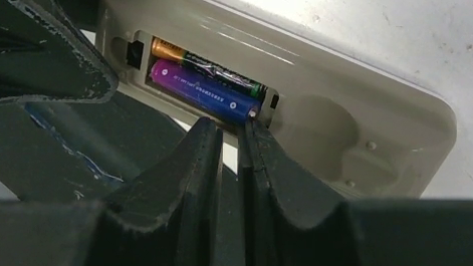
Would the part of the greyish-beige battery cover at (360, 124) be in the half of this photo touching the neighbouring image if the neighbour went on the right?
yes
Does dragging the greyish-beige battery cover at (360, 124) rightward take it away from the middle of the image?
yes
